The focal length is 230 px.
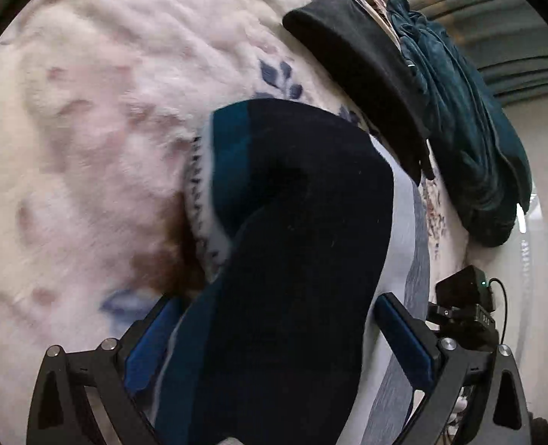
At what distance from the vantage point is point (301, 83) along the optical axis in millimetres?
173

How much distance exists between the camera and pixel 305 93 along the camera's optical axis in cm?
17.4

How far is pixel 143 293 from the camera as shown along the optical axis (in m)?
0.088

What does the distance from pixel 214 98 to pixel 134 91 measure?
0.156 ft

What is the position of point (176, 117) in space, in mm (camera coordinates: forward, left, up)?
(104, 51, 54)

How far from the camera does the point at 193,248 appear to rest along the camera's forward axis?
4.18 inches

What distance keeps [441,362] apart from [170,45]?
0.659 ft

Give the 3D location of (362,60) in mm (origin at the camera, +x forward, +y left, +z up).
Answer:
(191, -93, 173)

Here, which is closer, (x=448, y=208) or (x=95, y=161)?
(x=95, y=161)

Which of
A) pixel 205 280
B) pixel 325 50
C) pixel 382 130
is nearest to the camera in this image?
pixel 205 280

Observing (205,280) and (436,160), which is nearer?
(205,280)

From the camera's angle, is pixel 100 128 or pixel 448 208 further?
pixel 448 208

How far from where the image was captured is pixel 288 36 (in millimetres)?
173

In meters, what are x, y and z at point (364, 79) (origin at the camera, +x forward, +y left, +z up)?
(0.210, -0.100, 0.161)

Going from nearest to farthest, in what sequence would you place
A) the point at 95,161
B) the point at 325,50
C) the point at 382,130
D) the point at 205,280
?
the point at 95,161 < the point at 205,280 < the point at 325,50 < the point at 382,130

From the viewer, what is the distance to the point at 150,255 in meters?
0.092

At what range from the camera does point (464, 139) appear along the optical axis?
38.3 cm

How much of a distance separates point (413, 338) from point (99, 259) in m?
0.130

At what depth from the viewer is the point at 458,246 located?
1.793 ft

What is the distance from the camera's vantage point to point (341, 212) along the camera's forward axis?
0.091 m

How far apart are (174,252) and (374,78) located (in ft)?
0.842

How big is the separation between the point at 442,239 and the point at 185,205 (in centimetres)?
52.4
